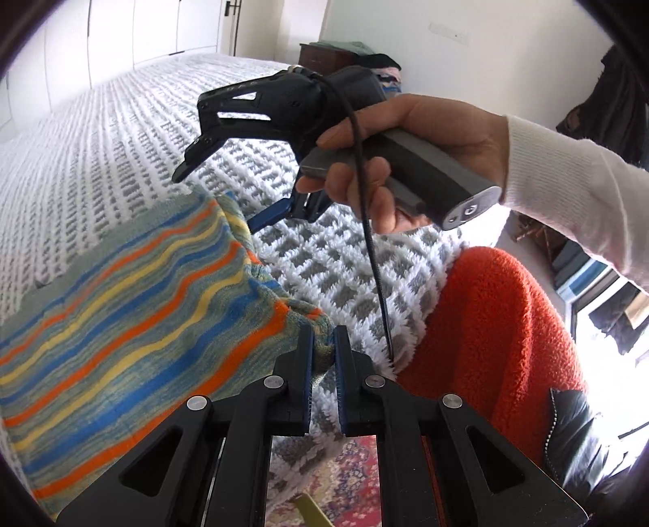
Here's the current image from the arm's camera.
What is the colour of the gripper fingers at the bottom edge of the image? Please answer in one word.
Black
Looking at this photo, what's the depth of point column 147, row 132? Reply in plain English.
Maybe 0.335m.
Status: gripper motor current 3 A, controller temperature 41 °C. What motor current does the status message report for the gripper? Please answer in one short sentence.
The reported gripper motor current is 3 A.
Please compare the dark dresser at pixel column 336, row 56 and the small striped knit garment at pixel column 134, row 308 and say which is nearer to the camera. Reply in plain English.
It's the small striped knit garment.
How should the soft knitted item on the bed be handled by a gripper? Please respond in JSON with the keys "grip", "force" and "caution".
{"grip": "pinch a fold or an edge of the fabric", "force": "gentle", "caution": "avoid snagging or stretching the knit"}
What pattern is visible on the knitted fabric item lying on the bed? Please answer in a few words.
Multicoloured stripes
